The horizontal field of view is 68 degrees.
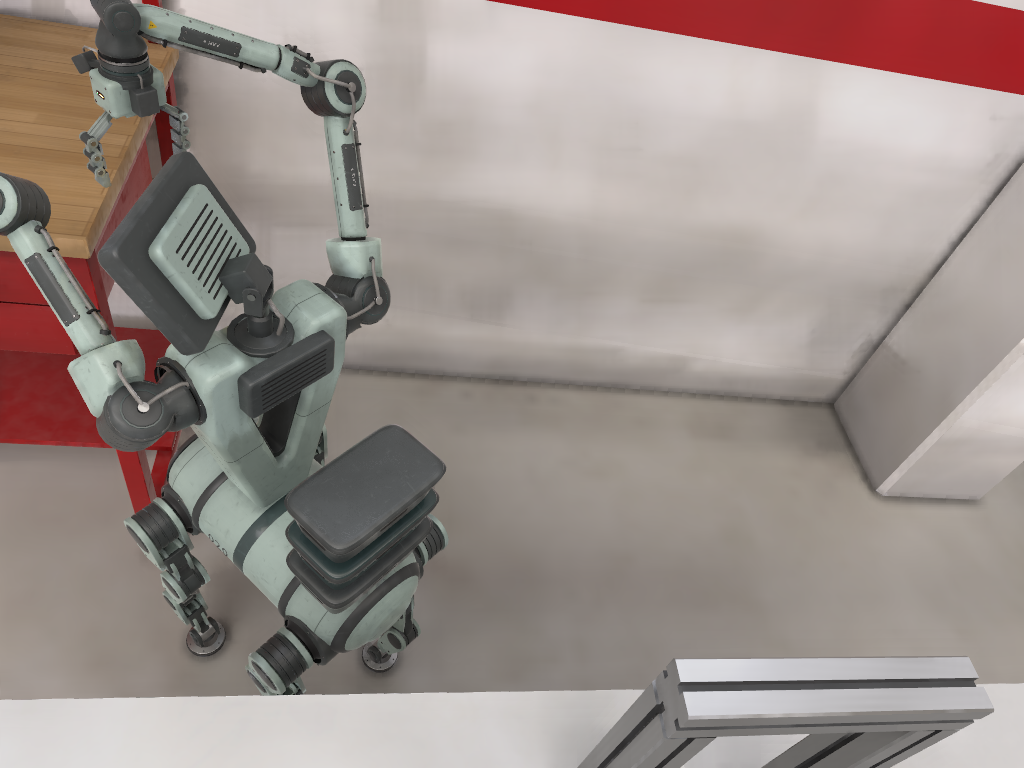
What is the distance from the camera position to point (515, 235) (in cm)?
228.0

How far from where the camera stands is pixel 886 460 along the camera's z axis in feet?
8.854

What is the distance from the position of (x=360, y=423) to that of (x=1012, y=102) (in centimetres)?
213.3

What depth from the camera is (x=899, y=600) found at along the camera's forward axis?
8.072 ft

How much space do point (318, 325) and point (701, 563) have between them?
1.637m

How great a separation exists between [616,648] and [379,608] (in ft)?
3.261

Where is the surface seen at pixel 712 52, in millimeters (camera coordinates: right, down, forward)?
(506, -837, 1908)

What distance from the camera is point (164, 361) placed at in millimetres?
1125

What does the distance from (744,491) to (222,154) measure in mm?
1965

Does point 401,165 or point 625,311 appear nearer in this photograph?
point 401,165

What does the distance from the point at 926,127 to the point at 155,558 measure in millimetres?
2241

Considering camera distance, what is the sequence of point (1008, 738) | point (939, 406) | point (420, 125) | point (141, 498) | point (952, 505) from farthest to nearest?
point (952, 505) > point (939, 406) > point (420, 125) > point (141, 498) > point (1008, 738)

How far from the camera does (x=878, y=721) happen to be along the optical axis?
1.929 feet

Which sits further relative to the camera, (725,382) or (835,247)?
(725,382)

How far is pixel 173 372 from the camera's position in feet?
3.635

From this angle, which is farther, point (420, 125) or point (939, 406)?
point (939, 406)

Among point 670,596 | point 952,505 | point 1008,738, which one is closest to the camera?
point 1008,738

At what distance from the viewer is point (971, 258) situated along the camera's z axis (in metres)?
2.386

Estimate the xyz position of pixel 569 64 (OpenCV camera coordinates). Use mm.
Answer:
(144, -802, 1899)

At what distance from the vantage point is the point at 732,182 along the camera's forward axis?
2206 mm

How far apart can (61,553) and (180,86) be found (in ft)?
4.109

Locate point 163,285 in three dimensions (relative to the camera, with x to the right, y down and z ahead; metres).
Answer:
(-0.466, -0.132, 1.011)

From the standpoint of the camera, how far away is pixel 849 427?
9.549 feet
